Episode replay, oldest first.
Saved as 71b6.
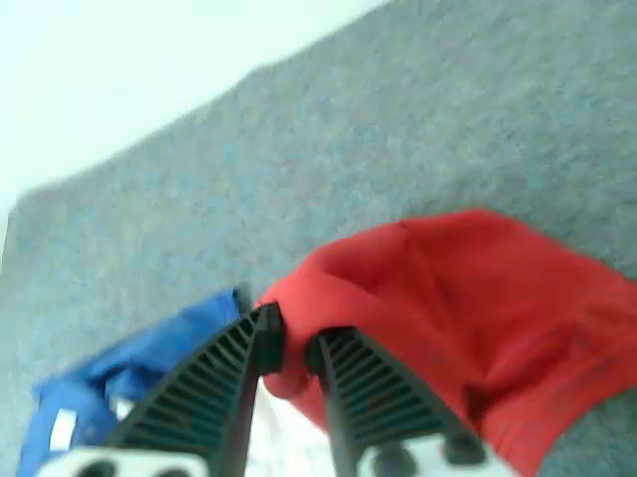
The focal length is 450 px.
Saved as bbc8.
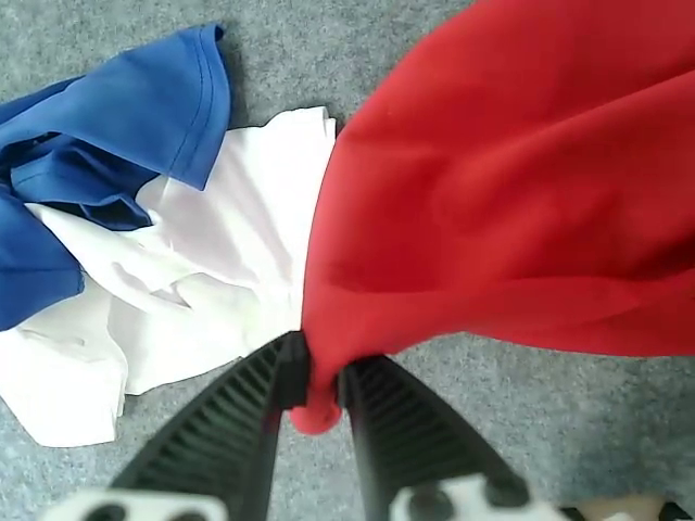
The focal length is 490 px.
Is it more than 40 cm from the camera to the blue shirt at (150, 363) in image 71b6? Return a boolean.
False
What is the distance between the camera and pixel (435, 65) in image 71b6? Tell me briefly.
Somewhere near 39.7 cm.
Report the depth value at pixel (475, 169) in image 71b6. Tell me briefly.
Approximately 34.9 cm.
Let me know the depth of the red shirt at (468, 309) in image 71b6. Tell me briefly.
Close to 27.1 cm.
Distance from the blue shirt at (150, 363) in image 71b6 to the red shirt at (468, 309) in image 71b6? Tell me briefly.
Around 21.5 cm, point to point.
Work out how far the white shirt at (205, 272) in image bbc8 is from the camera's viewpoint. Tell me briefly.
22.5 cm, roughly.
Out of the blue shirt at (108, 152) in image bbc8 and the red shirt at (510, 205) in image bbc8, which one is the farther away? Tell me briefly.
My answer is the blue shirt.
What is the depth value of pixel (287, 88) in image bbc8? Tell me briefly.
25.9 cm from the camera.
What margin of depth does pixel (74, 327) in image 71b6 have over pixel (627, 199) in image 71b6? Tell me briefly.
16.3 cm, approximately.
